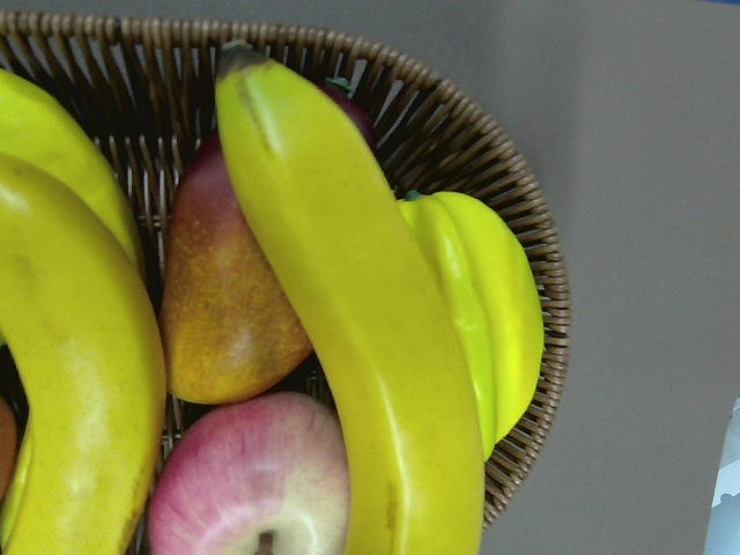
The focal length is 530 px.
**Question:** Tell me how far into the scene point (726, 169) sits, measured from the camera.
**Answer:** 10 inches

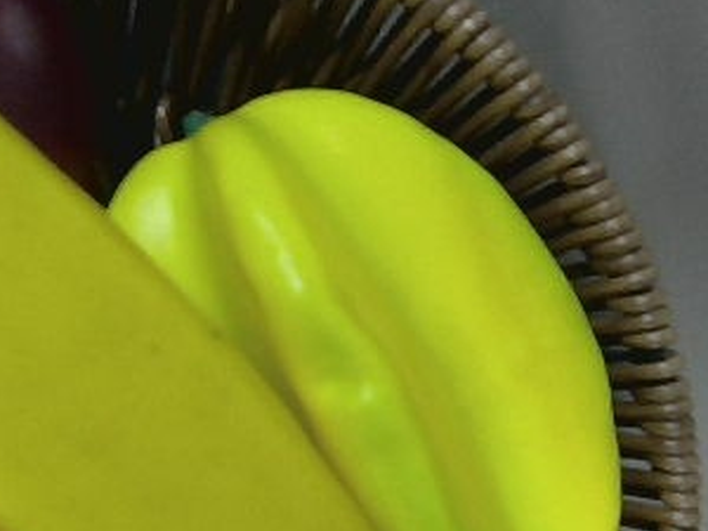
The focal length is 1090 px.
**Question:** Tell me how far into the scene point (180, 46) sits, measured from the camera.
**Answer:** 8 inches

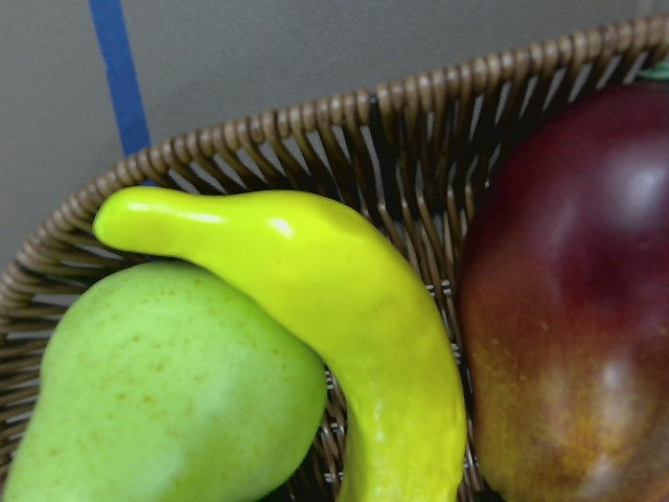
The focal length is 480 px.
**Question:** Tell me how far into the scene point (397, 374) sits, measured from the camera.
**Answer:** 5 inches

